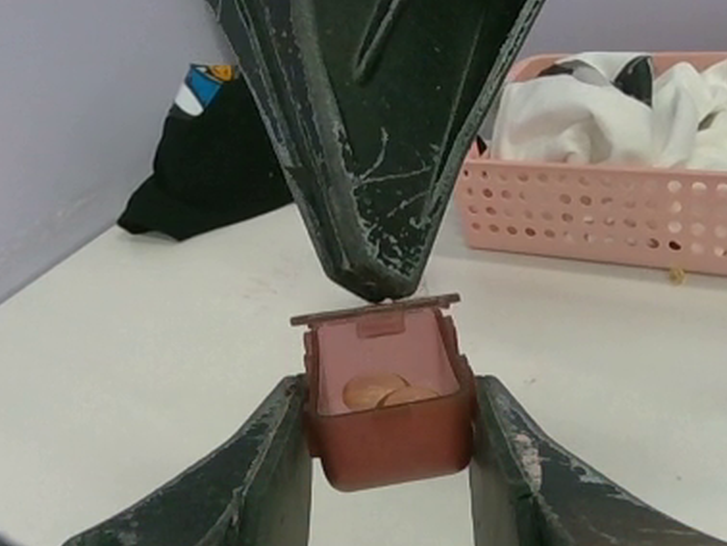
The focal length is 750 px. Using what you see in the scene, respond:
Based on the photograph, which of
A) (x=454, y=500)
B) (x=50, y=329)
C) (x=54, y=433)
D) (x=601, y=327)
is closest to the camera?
(x=454, y=500)

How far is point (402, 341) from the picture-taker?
0.429ft

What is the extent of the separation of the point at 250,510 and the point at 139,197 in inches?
27.40

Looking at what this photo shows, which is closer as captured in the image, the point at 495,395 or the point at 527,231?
the point at 495,395

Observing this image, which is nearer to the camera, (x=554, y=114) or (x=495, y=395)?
(x=495, y=395)

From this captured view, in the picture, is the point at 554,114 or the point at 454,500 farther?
the point at 554,114

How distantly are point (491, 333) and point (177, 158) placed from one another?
15.45 inches

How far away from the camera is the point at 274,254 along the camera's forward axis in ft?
2.148

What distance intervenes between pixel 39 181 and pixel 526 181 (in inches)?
19.44

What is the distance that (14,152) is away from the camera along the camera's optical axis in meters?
0.733

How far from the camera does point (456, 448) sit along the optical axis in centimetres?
12.5

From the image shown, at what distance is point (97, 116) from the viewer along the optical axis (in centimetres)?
80.2

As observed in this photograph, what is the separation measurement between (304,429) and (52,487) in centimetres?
40.5

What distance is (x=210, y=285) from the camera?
63.6cm

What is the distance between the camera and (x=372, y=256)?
122 millimetres

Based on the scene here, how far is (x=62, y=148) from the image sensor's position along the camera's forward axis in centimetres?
77.6

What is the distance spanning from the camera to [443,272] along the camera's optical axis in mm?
576

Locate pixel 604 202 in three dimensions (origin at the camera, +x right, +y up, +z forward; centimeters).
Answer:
(16.5, 4.8, 50.6)

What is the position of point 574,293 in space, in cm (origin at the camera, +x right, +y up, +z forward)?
(14.7, -1.4, 51.6)

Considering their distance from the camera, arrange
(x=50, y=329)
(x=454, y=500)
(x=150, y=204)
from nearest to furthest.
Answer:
(x=454, y=500), (x=50, y=329), (x=150, y=204)

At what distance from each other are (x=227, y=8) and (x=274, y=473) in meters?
0.081

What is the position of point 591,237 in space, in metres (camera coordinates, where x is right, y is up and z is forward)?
(0.163, 0.025, 0.528)

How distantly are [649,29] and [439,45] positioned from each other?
0.617 metres
